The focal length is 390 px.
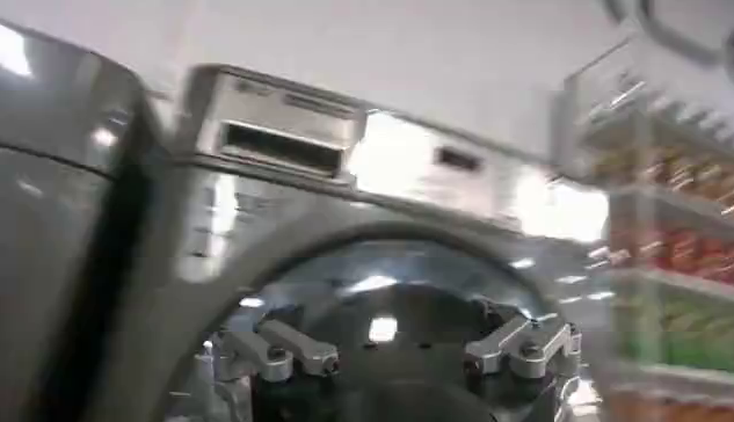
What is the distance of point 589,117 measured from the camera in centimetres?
174.4

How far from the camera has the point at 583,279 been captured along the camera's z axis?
0.579 m

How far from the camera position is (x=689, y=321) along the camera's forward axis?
55.28 inches

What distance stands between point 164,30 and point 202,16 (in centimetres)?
13.8

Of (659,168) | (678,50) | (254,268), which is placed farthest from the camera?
(678,50)

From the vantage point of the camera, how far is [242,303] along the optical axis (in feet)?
1.406

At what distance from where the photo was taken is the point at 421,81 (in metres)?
1.592

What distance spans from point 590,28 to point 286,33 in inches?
65.97

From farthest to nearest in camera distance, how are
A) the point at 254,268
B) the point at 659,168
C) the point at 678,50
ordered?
1. the point at 678,50
2. the point at 659,168
3. the point at 254,268

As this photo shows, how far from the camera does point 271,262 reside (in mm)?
444

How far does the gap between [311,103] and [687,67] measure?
2.804m

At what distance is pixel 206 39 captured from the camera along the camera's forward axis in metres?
1.310

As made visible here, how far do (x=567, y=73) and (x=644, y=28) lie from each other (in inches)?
31.16

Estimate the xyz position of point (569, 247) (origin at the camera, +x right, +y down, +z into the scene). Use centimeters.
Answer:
(31.0, 5.6, 57.7)

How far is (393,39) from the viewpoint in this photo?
1.594 meters

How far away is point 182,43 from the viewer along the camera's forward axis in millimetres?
1276

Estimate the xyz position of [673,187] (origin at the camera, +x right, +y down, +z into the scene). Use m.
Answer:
(1.251, -0.097, 1.535)

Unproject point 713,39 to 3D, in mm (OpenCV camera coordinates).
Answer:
(2245, -1104, 2454)

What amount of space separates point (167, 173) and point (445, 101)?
1.345m

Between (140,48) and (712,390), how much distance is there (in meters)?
2.392

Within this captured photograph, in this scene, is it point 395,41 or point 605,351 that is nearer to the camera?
point 605,351

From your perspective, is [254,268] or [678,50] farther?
[678,50]

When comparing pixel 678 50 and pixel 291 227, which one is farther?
pixel 678 50
